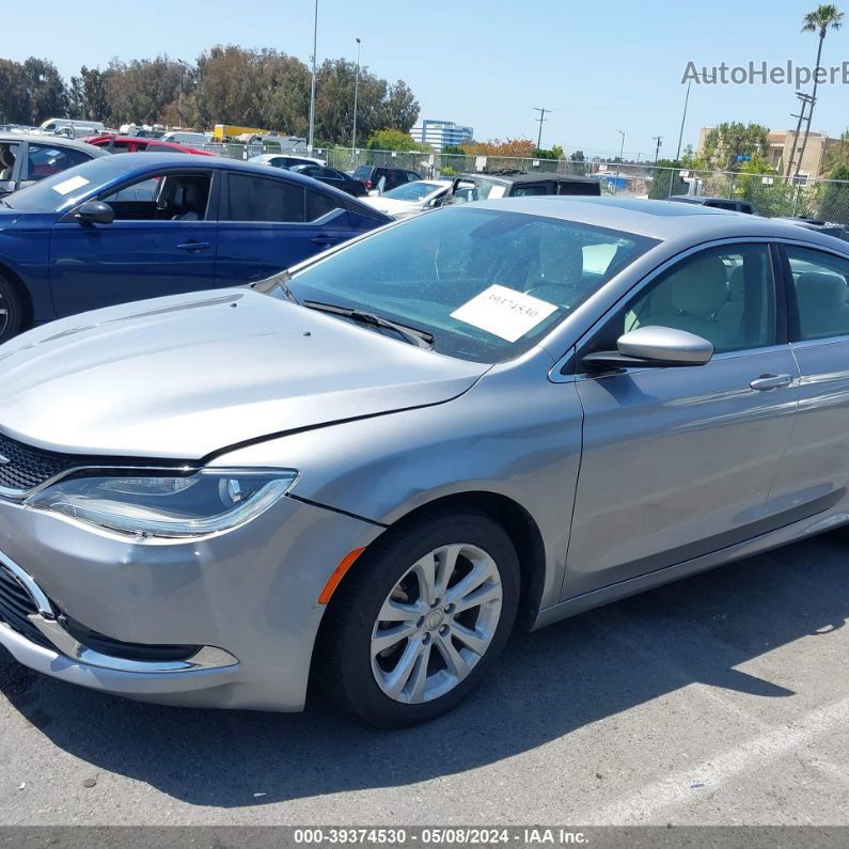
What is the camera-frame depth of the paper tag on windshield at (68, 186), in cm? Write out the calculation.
Edges: (56, 191), (86, 179)
Real span across the view ≈ 25.6 cm
Span in the image = √((86 − 56)² + (191 − 179)²) = 32 px
Focal length ≈ 930 px
Distance from the camera = focal length × real span ÷ span in the image = 930 × 25.6 ÷ 32 = 744.0 cm
